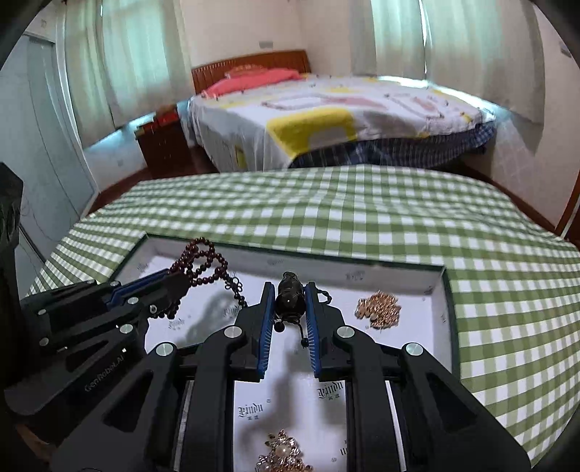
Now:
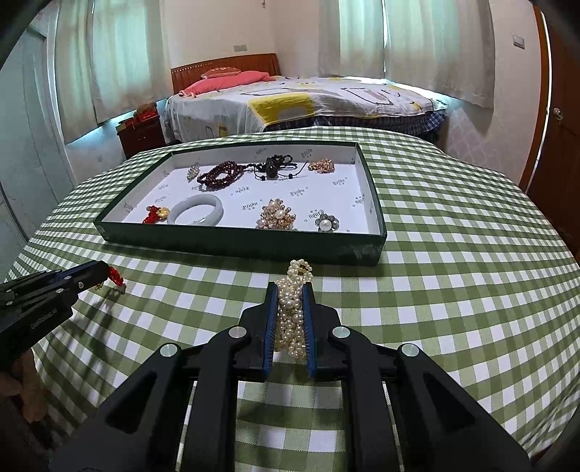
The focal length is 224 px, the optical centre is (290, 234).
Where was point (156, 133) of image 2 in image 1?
[177, 138]
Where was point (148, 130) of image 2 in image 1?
[168, 136]
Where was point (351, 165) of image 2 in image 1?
[425, 298]
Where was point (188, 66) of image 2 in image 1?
[210, 65]
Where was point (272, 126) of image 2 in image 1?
[301, 157]
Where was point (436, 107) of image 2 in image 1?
[484, 118]
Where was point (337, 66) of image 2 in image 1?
[373, 65]
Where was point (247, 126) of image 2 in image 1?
[265, 158]
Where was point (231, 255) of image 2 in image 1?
out of view
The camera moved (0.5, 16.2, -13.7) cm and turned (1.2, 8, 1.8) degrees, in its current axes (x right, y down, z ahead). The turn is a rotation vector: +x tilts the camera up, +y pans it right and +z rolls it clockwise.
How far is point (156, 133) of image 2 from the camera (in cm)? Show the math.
In image 1: (177, 138)
Lens distortion: too large to triangulate
Estimated depth ≈ 173.7 cm
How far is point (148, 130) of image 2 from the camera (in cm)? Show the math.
In image 1: (168, 136)
Lens distortion: too large to triangulate
Estimated depth ≈ 166.7 cm
